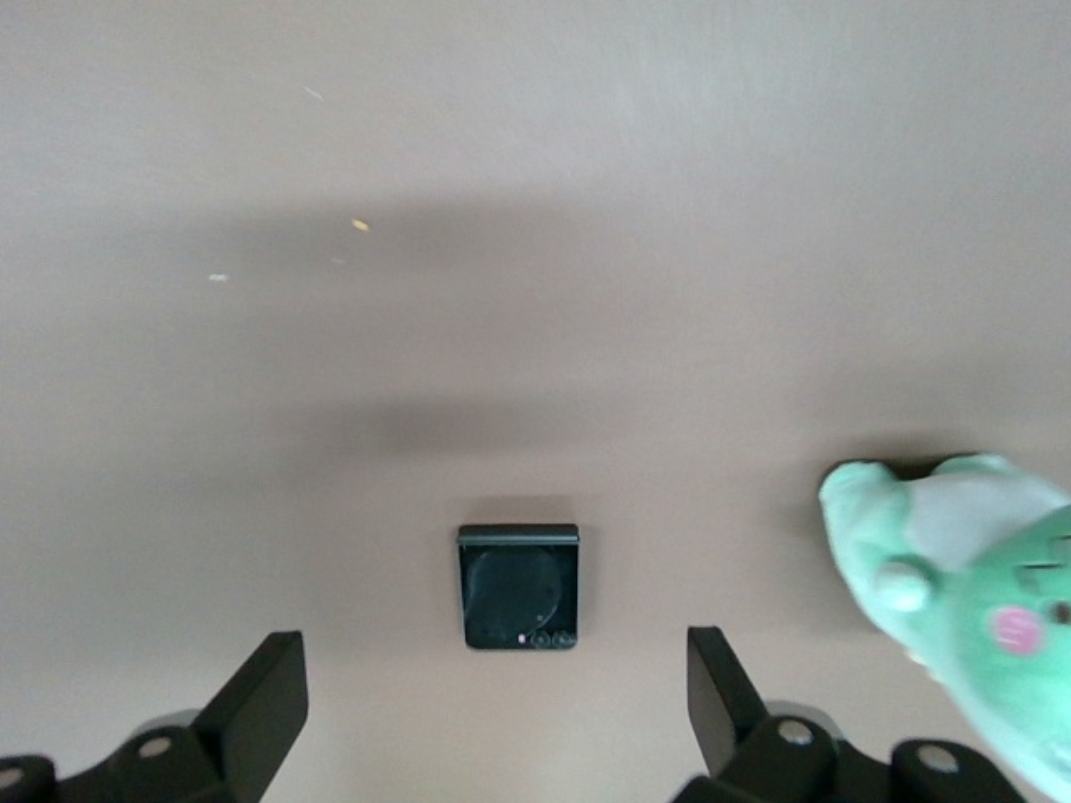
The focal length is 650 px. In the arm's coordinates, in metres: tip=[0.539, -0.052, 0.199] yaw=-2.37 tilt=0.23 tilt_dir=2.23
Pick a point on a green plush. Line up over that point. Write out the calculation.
Green plush: pixel (954, 559)
Going straight down, the gripper lands at: (524, 390)
Error right in the image ≈ 0.185 m
Error up in the image ≈ -0.043 m
Image right, in the arm's axes = (cos(yaw), sin(yaw)) = (cos(-2.37), sin(-2.37)) = (-0.717, -0.697)
Image up, in the arm's axes = (-sin(yaw), cos(yaw)) = (0.697, -0.717)
Move = error right × image right + error up × image up = 0.185 × (-0.717, -0.697) + (-0.043) × (0.697, -0.717) = (-0.163, -0.098) m
Goal = tip + move = (0.539, -0.052) + (-0.163, -0.098) = (0.376, -0.150) m
Distance to move = √((-0.163)² + (-0.098)²) = 0.190 m
Lined up before moving (within 0.02 m)? 0.190 ≥ 0.02, so no
